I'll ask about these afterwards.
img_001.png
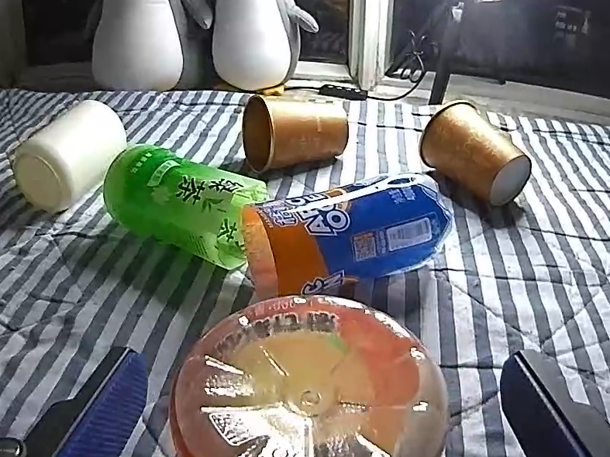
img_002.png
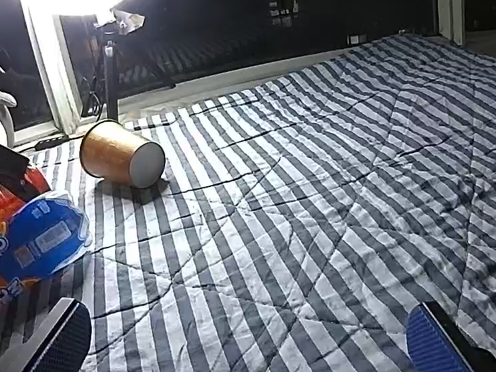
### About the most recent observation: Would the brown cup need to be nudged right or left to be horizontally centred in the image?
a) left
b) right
b) right

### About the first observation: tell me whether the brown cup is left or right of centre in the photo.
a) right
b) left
a) right

